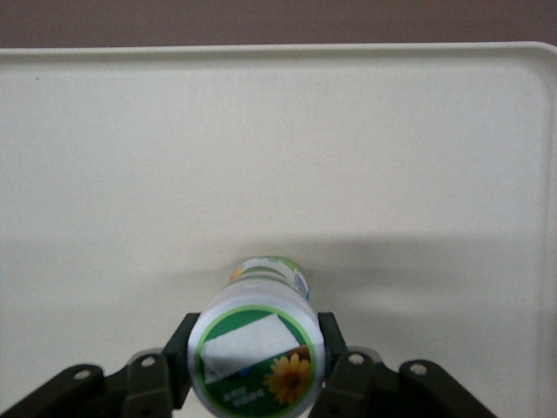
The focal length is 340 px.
**Question:** In this picture, how far from the camera is the spot at <258, 349>? Report lengths in m. Answer in JSON.
**Answer:** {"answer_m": 0.12}

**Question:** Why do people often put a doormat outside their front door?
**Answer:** It lets people wipe dirt off their shoes before they come inside.

**Question:** Where along the depth axis is the spot at pixel <470, 36>, counting from the camera? Report lengths in m. Answer in JSON.
**Answer:** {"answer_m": 0.20}

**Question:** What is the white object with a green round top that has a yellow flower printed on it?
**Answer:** A small plastic container

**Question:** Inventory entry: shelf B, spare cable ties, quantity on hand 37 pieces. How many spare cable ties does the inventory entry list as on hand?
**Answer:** The entry lists 37 pieces on hand.

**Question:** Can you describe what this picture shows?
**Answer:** A black gripper holds a white container with a green, flower-printed top over a pale tray with a raised rim.

